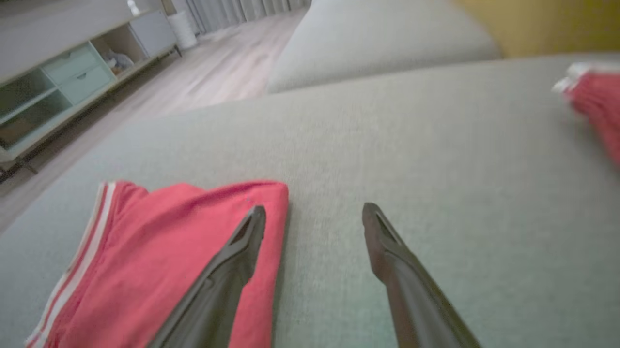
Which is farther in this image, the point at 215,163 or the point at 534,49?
the point at 534,49

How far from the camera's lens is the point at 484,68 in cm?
33.3

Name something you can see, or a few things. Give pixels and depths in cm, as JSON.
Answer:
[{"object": "garment", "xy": [160, 252], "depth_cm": 19.8}]

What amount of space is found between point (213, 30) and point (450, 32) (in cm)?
389.6

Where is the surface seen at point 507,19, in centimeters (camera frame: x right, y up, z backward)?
(42.9, 37.9, -49.2)

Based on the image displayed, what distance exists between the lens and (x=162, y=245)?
7.93 inches

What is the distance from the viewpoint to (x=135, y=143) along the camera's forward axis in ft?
1.43

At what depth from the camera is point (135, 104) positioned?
188.8 centimetres

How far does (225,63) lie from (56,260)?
7.231 ft

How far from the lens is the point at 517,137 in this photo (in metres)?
0.22

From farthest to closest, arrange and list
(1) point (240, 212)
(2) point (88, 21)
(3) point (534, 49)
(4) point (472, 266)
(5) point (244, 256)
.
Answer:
(2) point (88, 21) → (3) point (534, 49) → (1) point (240, 212) → (4) point (472, 266) → (5) point (244, 256)

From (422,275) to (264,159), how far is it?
244 millimetres

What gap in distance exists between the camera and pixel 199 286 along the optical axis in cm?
7.1

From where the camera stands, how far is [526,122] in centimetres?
23.7

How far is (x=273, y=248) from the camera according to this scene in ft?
0.61

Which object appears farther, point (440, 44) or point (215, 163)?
point (440, 44)

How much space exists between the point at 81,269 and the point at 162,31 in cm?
308.2

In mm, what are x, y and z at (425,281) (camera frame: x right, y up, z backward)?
(34, -26, -69)
